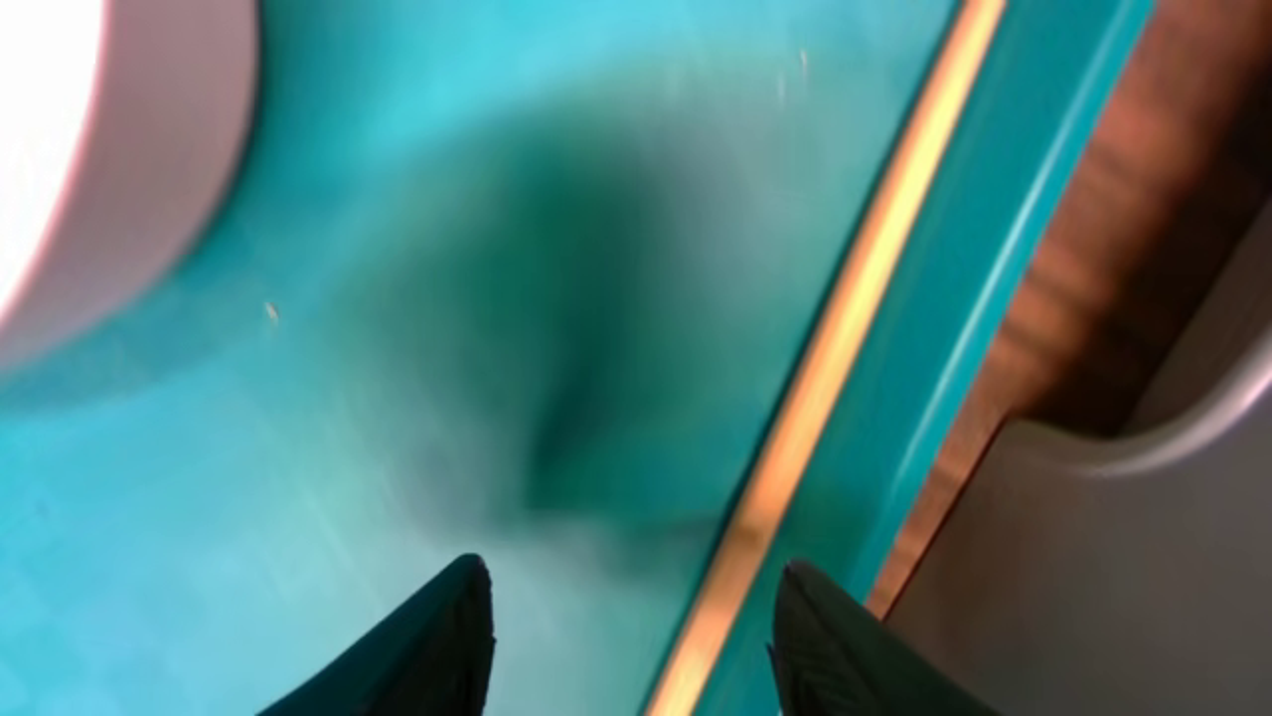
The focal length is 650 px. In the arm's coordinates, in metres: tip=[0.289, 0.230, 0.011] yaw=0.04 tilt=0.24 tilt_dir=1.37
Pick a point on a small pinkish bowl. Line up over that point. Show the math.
Small pinkish bowl: at (140, 197)
Going straight down, the gripper lands at: (623, 536)
Error right in the image ~ -0.055 m
Error up in the image ~ 0.055 m
Image right, in the arm's axes = (cos(yaw), sin(yaw)) = (cos(0.04), sin(0.04)) = (0.999, 0.040)
Image up, in the arm's axes = (-sin(yaw), cos(yaw)) = (-0.040, 0.999)
Move = error right * image right + error up * image up = -0.055 * (0.999, 0.040) + 0.055 * (-0.040, 0.999) = (-0.057, 0.053) m
Goal = tip + move = (0.289, 0.230) + (-0.057, 0.053) = (0.232, 0.283) m
Distance to move = sqrt((-0.057)**2 + 0.053**2) = 0.078 m
Lined up already (within 0.02 m)? 0.078 >= 0.02, so no
